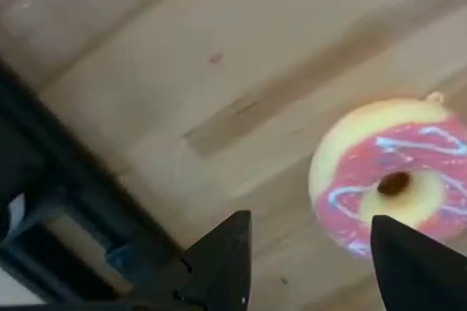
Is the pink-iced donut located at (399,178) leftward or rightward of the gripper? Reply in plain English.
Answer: Going by the photo, right.
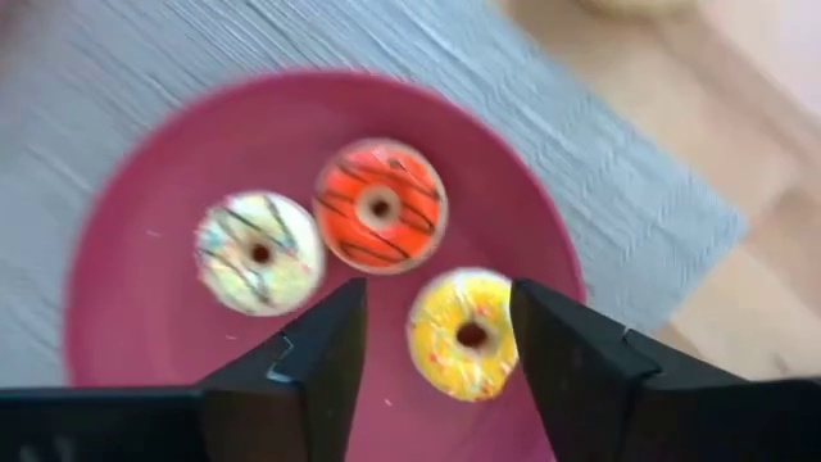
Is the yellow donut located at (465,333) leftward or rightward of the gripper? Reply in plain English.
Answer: Going by the photo, right.
